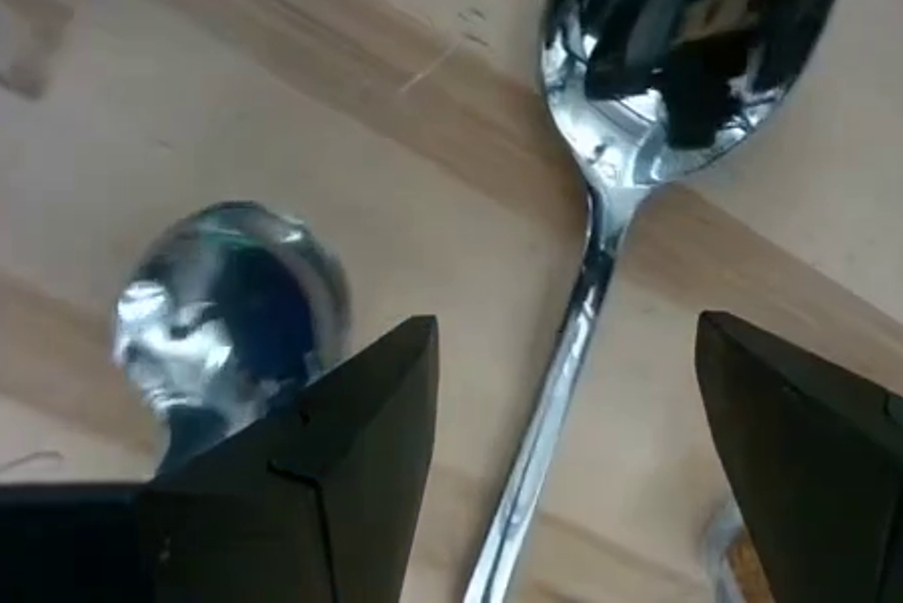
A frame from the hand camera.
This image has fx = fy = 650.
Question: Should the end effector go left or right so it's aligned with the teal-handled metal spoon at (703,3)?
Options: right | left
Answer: right

